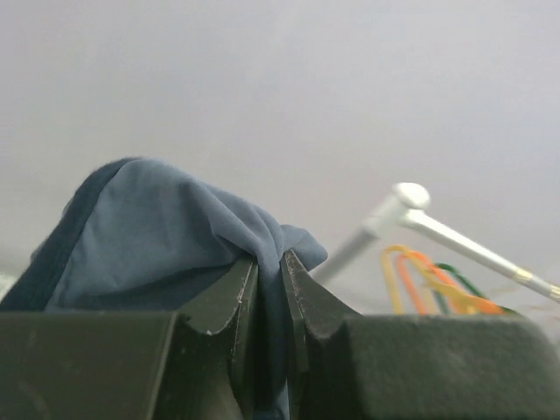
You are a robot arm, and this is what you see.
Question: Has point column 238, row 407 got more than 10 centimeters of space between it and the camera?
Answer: No.

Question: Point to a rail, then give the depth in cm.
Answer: column 464, row 244, 40.7 centimeters

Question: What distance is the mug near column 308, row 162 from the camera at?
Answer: I don't see the mug anywhere in the frame.

